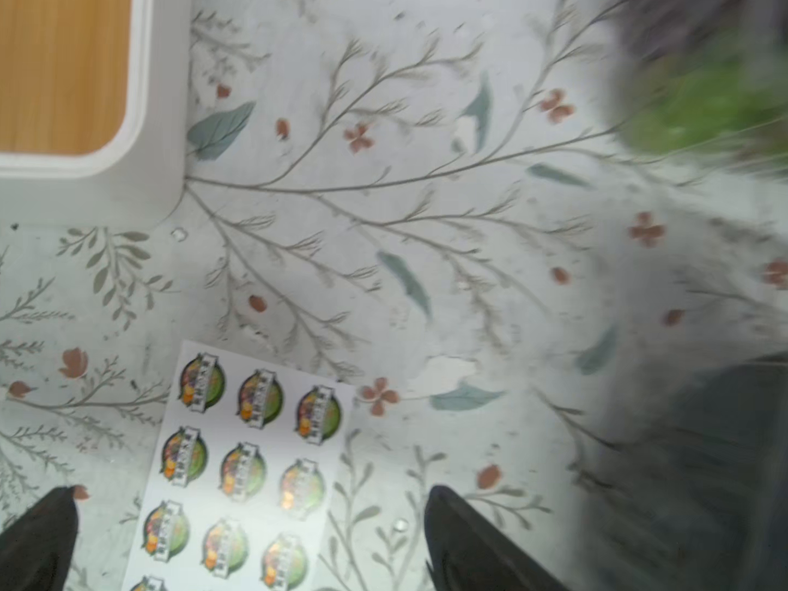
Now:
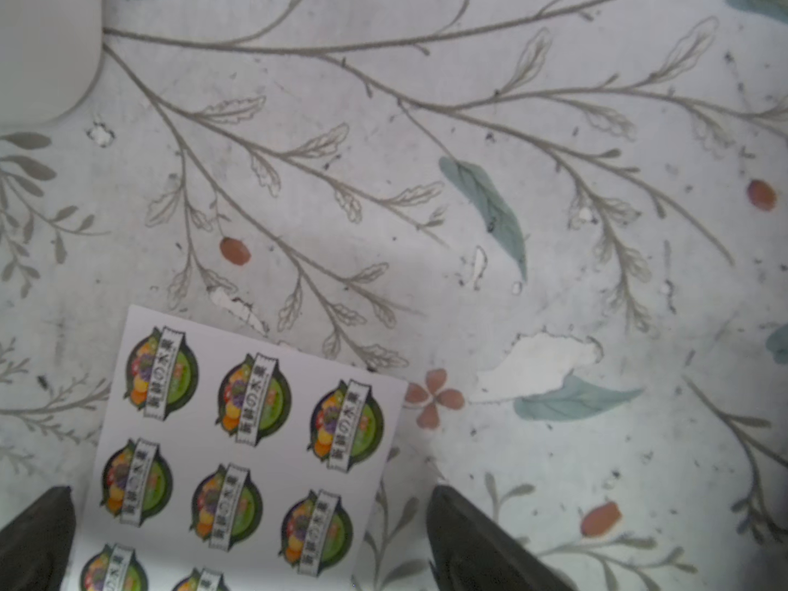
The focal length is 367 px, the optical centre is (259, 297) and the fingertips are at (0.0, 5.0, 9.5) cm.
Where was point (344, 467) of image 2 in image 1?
[318, 442]
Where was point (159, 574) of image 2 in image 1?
[198, 521]
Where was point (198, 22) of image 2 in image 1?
[238, 174]
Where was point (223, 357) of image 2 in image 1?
[241, 372]
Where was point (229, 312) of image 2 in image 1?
[253, 341]
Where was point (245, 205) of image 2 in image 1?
[264, 276]
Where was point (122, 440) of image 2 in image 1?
[176, 427]
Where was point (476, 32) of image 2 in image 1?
[394, 184]
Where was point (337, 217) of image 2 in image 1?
[318, 284]
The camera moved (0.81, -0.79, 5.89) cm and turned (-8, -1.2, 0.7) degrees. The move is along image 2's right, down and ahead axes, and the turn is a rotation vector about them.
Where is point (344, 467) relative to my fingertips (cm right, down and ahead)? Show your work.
In image 1: (318, 442)
Lens distortion: small
With the camera's turn undone = (318, 442) rotated by (8, 1.2, -0.7) degrees = (325, 385)
Parallax in y = 385 - 467 = -82 px
Pixels from centre = 385 - 297 = 88 px
Depth = (focal length * move down - pixels from centre * move ahead) / parallax = (367 * (-0.79) - 88 * 5.89) / (-82) = (-289.93 - 518.32) / (-82) = -808.25 / (-82) = 9.9 cm
Right of the camera ≈ 2.3 cm
Down from the camera ≈ 4.3 cm
From the fingertips = (right, down, depth) - fingertips = (2.3, 4.3, 9.9) - (0.0, 5.0, 9.5) = (2.3, -0.7, 0.4) cm
Between the fingers? maybe
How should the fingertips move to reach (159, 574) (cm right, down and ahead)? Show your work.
In image 1: (198, 521)
Lens distortion: small
With the camera's turn undone = (198, 521) rotated by (8, 1.2, -0.7) degrees = (212, 456)
Parallax in y = 456 - 574 = -118 px
Pixels from centre = 456 - 297 = 159 px
Depth = (focal length * move down - pixels from centre * move ahead) / parallax = (367 * (-0.79) - 159 * 5.89) / (-118) = (-289.93 - 936.51) / (-118) = -1226.44 / (-118) = 10.4 cm
Right of the camera ≈ -2.8 cm
Down from the camera ≈ 7.4 cm
From the fingertips = (right, down, depth) - fingertips = (-2.8, 7.4, 10.4) - (0.0, 5.0, 9.5) = (-2.8, 2.4, 0.9) cm
Between the fingers? no
